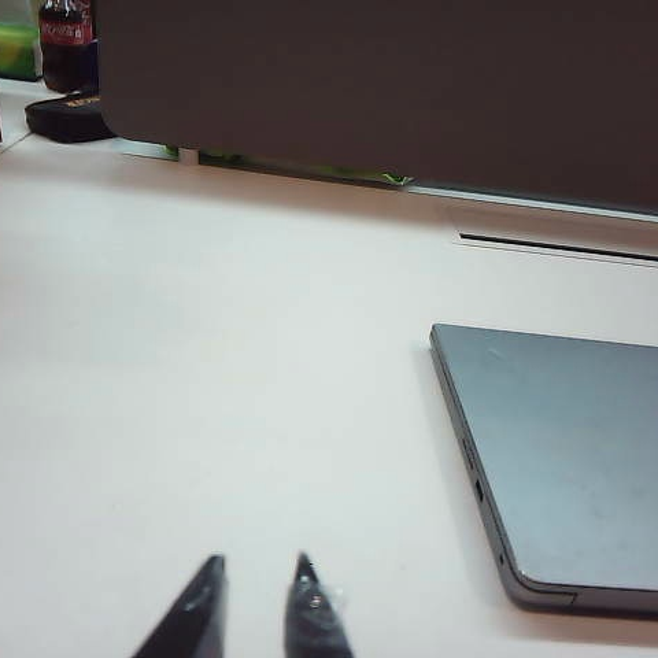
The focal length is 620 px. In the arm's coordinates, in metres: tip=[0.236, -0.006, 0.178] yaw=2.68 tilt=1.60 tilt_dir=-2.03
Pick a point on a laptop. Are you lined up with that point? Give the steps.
Laptop: at (612, 468)
Going straight down, the gripper lands: below the picture
Error right in the picture ≈ 0.186 m
Error up in the picture ≈ 0.210 m
Picture right, in the arm's axes = (cos(yaw), sin(yaw)) = (cos(2.68), sin(2.68)) = (-0.895, 0.445)
Picture up, in the arm's axes = (-sin(yaw), cos(yaw)) = (-0.445, -0.895)
Move = error right × picture right + error up × picture up = 0.186 × (-0.895, 0.445) + 0.210 × (-0.445, -0.895) = (-0.260, -0.105) m
New position = tip + move = (0.236, -0.006) + (-0.260, -0.105) = (-0.024, -0.111) m
Distance to move = √((-0.260)² + (-0.105)²) = 0.280 m
Lined up (within 0.02 m)? 0.280 ≥ 0.02, so no
